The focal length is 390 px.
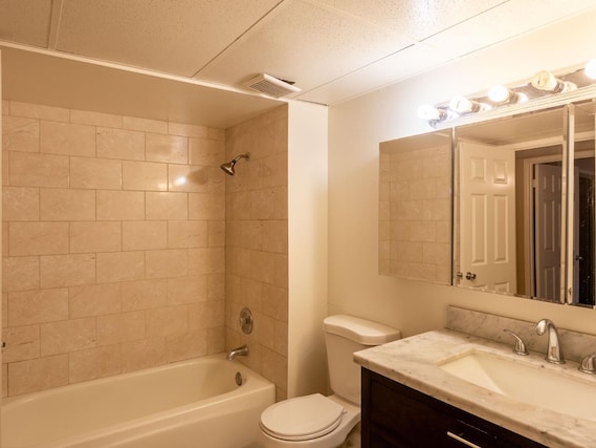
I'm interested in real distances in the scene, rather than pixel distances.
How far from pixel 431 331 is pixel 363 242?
62cm

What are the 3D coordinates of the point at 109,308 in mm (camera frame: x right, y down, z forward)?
(-1270, 571, 2598)

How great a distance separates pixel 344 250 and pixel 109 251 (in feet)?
5.12

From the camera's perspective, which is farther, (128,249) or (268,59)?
(128,249)

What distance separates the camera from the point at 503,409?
44.3 inches

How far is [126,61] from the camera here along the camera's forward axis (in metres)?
1.81

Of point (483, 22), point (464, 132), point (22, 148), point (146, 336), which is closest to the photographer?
point (483, 22)

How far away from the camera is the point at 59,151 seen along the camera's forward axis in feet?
7.95

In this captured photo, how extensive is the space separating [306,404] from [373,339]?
0.50 meters

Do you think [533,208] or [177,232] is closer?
[533,208]

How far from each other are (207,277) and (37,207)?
4.00 ft

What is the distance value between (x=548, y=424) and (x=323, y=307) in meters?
1.62

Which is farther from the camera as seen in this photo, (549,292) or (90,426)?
(90,426)

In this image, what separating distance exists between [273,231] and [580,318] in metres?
1.61

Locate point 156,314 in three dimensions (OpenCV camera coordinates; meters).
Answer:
(-1.01, 0.64, 2.77)

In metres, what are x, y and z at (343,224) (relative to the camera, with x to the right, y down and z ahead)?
(0.28, 0.00, 2.49)

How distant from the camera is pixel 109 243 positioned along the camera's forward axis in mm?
2594

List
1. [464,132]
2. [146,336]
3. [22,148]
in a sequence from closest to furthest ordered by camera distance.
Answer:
[464,132]
[22,148]
[146,336]

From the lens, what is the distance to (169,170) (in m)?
2.81

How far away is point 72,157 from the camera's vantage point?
247 cm

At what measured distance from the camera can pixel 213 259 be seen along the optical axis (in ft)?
9.89

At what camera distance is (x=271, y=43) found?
1.65 metres

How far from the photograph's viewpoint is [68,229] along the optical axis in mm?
2459
